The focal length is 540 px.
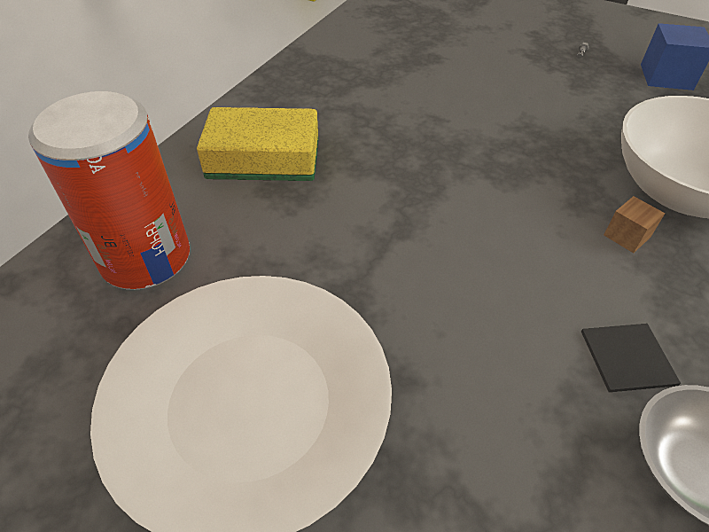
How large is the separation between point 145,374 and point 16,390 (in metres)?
0.083

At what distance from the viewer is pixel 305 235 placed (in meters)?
0.422

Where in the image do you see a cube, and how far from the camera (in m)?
(676, 57), 0.543 m

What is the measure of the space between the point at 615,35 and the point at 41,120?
0.624m

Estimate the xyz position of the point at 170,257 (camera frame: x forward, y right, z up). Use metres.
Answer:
(0.377, -0.129, 0.006)

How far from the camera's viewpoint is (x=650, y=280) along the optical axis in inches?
15.49

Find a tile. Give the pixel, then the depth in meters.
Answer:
(629, 357), 0.346 meters

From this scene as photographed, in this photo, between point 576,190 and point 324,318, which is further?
point 576,190

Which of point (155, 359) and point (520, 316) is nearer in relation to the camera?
point (155, 359)

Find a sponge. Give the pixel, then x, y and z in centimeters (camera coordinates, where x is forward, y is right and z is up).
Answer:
(259,144), at (44.4, -7.9, 10.0)

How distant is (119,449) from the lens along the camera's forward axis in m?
0.292

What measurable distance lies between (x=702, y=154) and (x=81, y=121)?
49.3 centimetres

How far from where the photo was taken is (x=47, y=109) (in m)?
0.319

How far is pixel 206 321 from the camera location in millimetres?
354

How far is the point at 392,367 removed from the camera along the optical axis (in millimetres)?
345

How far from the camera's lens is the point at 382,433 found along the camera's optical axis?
0.965ft

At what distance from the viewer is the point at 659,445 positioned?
1.005 ft

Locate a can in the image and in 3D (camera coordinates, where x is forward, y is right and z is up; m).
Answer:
[112, 186], at (0.314, -0.141, 0.046)

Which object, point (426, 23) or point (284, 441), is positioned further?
point (426, 23)

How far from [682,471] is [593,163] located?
0.913 ft

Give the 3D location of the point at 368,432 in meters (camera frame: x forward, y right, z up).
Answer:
(0.298, 0.008, -0.092)
